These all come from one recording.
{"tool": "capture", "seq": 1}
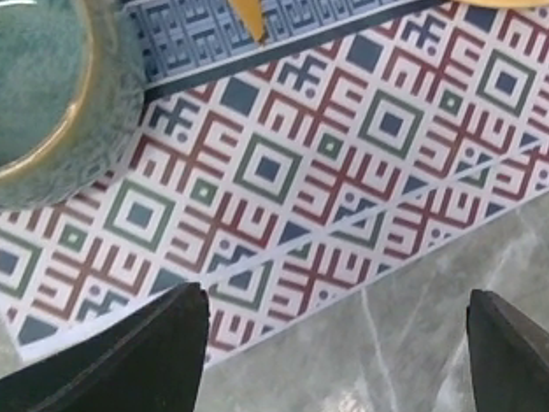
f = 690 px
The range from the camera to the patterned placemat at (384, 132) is 32.4 cm.
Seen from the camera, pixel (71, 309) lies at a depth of 32.1 cm.
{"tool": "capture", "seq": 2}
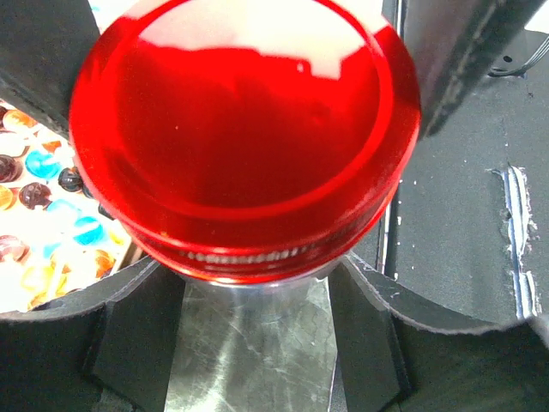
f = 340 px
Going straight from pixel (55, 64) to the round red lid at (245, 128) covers 3.8 cm.
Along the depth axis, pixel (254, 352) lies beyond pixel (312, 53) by 9.0 cm.
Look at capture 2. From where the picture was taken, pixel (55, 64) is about 6.1 cm away.
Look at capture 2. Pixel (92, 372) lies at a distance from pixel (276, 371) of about 9.9 cm.
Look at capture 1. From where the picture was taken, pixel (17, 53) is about 30.9 cm away.
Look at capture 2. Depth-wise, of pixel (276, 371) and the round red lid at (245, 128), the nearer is the round red lid at (245, 128).
